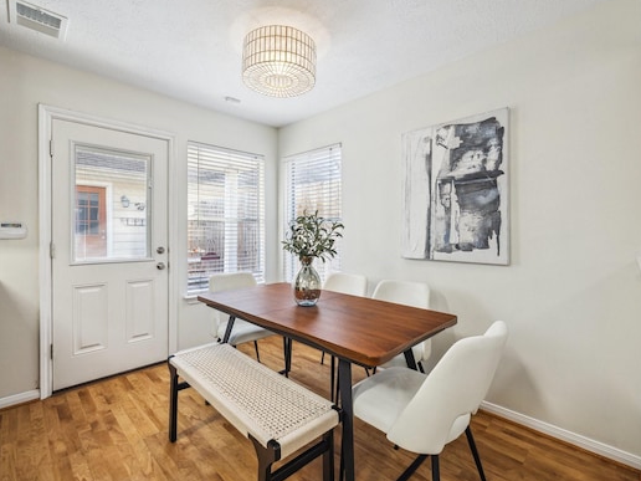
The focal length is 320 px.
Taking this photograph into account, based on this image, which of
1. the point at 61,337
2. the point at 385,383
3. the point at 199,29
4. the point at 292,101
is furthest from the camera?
the point at 292,101

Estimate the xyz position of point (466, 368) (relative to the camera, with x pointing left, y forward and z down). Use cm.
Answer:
(-50, 111, 44)

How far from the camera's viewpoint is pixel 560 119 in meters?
1.90

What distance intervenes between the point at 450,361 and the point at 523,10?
1998mm

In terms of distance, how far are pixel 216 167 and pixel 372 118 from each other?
5.47 feet

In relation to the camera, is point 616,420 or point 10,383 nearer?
point 616,420

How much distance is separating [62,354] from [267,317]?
191 centimetres

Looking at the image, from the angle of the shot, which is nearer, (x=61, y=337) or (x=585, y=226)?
(x=585, y=226)

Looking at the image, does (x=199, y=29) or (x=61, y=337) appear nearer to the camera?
(x=199, y=29)

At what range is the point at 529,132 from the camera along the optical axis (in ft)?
6.58

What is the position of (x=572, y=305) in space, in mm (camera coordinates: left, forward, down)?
(-1462, 1872, 375)

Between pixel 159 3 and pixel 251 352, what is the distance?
286cm

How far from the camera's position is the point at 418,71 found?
2481 mm

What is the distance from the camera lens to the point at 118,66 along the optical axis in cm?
240

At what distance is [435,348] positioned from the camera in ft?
8.15

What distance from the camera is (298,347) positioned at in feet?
11.0

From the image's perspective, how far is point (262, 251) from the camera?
375 centimetres

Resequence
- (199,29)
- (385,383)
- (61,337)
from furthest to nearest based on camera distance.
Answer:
(61,337)
(199,29)
(385,383)

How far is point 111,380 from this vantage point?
2.60 meters

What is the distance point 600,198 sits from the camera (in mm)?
1774

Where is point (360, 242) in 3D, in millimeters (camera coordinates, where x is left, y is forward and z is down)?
(-375, 2988, 21)

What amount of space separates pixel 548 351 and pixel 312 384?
1.64 metres

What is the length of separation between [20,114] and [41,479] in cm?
230
